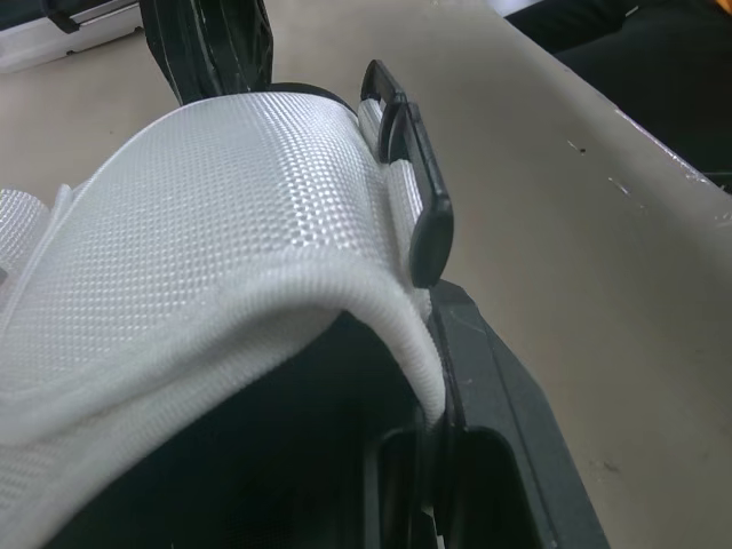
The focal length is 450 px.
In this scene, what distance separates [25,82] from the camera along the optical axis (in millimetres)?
285

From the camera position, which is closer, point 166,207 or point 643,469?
point 166,207

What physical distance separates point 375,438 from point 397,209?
32mm

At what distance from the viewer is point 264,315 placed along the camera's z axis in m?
0.055

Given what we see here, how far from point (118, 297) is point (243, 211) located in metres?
0.021

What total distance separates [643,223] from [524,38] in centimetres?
13.5

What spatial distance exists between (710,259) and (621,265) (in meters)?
0.025

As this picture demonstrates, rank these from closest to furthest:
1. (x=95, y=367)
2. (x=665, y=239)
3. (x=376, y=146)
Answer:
(x=95, y=367) < (x=376, y=146) < (x=665, y=239)

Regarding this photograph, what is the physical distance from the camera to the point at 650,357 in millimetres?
114

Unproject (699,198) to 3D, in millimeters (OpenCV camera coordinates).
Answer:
(106, -23, 145)

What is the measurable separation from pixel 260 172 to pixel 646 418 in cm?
10.2

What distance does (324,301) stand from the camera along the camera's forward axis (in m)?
0.054

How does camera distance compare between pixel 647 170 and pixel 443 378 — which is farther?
pixel 647 170

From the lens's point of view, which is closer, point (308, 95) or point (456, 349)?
point (456, 349)

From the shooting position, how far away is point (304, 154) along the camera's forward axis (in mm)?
70

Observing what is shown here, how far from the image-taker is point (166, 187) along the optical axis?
75mm

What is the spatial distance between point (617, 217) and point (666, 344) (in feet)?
0.152

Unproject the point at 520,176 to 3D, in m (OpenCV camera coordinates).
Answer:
(0.055, -0.034, 0.163)

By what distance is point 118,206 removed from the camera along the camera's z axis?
3.05 inches

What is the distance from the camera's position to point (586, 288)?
12.9 centimetres

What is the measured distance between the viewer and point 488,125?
18.5cm

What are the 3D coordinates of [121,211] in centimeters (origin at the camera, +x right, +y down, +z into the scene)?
(-4.2, -1.0, 7.6)

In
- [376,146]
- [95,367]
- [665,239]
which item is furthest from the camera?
[665,239]
